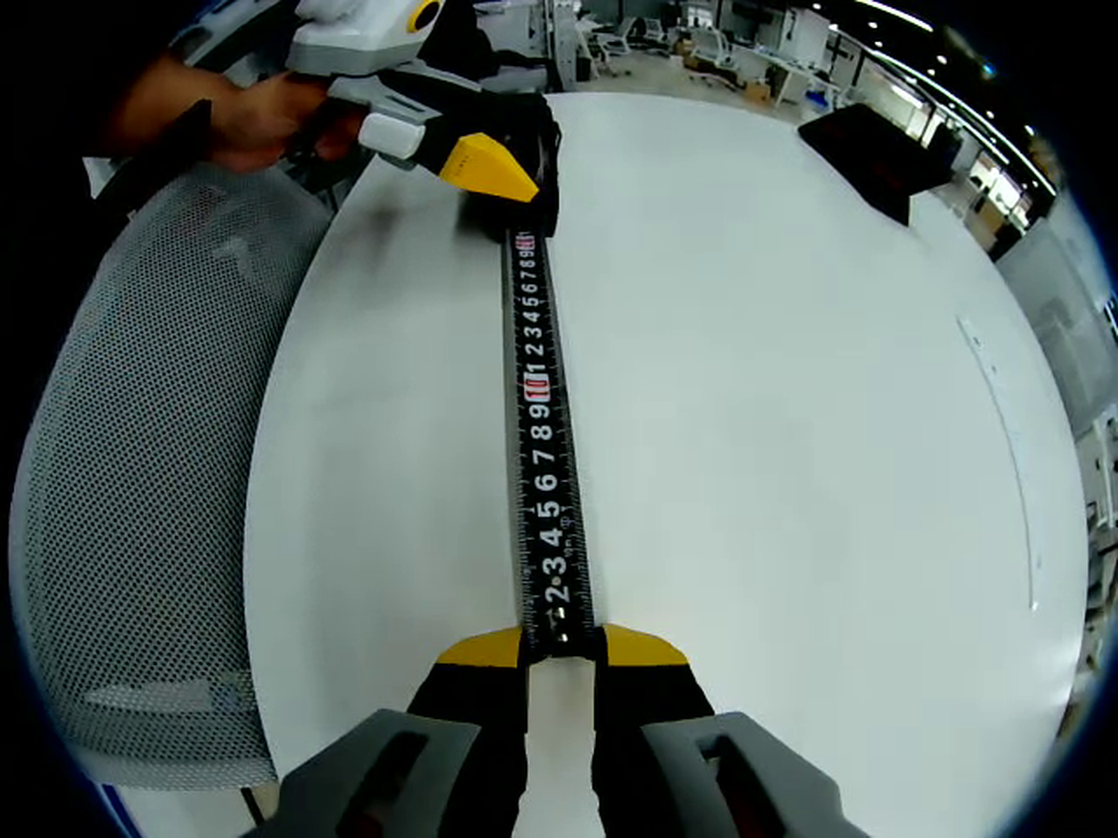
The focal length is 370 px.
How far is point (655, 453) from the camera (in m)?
0.15
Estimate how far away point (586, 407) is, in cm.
15.7
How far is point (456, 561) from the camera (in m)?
0.14
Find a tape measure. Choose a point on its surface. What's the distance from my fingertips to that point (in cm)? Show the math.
Where the fingertips would meet: pixel (575, 612), depth ~ 12.5 cm
Tape measure: pixel (556, 606), depth ~ 10.8 cm
Forward = object depth - fingertip depth = 10.8 - 12.5 = -1.7 cm
Right of the fingertips ~ -0.6 cm
Down from the fingertips ~ -1.1 cm
Total distance = sqrt(forward**2 + right**2 + down**2) = sqrt((-1.7)**2 + (-0.6)**2 + (-1.1)**2) = 2.1 cm
